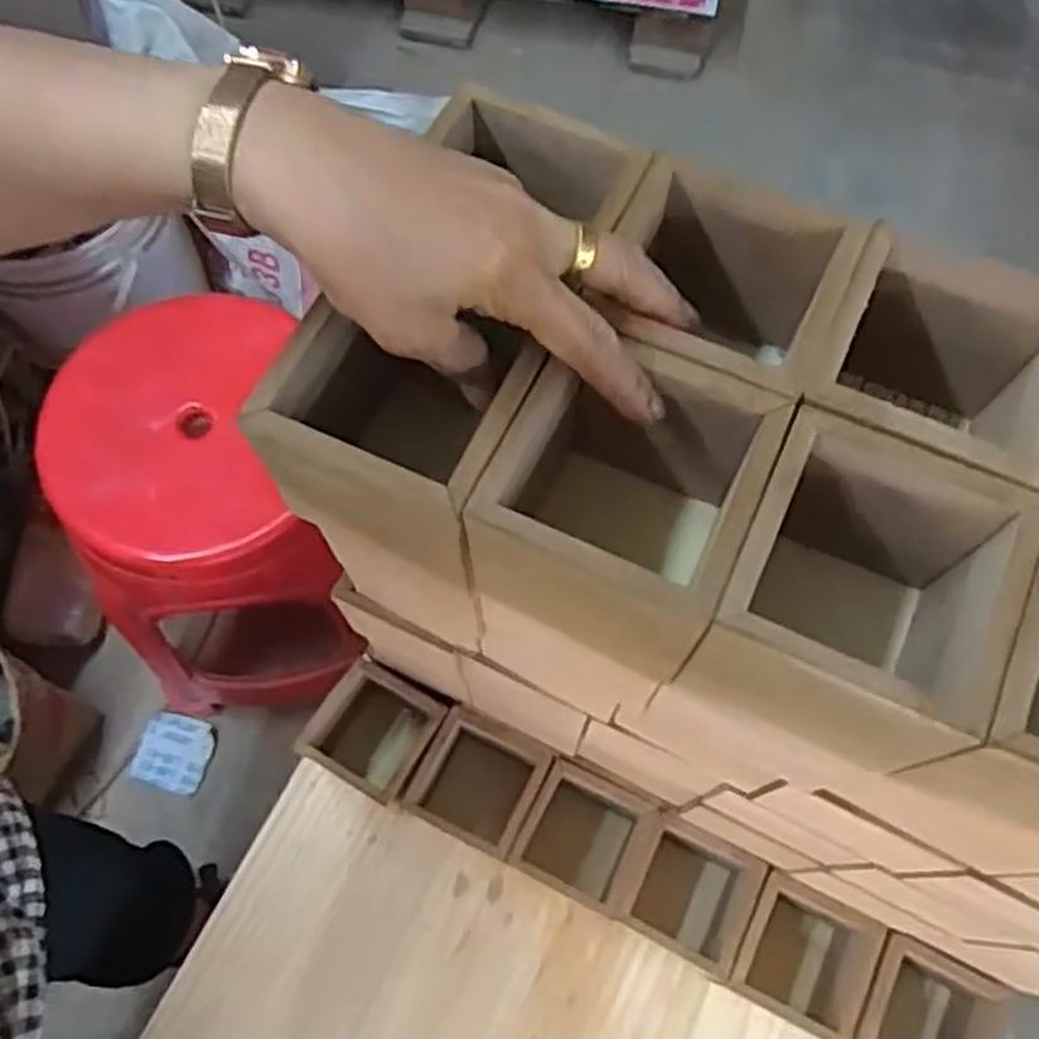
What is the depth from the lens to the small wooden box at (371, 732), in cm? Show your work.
Edge pixels: (400, 678), (340, 778)
Physical size across the line of sight ≈ 9.7 cm
Size in the image = √((400 − 340)² + (778 − 678)²) = 117 px
Focal length ≈ 910 px
Depth = focal length × physical size / size in the image = 910 × 9.7 / 117 = 75.4 cm
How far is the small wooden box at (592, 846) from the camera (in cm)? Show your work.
Edge pixels: (534, 805), (642, 859)
Physical size across the line of sight ≈ 9.6 cm
Size in the image = √((642 − 534)² + (859 − 805)²) = 121 px
Depth = focal length × physical size / size in the image = 910 × 9.6 / 121 = 72.2 cm
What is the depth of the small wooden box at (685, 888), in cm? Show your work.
Edge pixels: (637, 867), (748, 924)
Physical size across the line of sight ≈ 9.7 cm
Size in the image = √((748 − 637)² + (924 − 867)²) = 125 px
Depth = focal length × physical size / size in the image = 910 × 9.7 / 125 = 70.6 cm
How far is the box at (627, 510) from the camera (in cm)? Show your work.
Edge pixels: (672, 355), (537, 689)
Physical size across the line of sight ≈ 14.1 cm
Size in the image = √((672 − 537)² + (689 − 355)²) = 360 px
Depth = focal length × physical size / size in the image = 910 × 14.1 / 360 = 35.6 cm
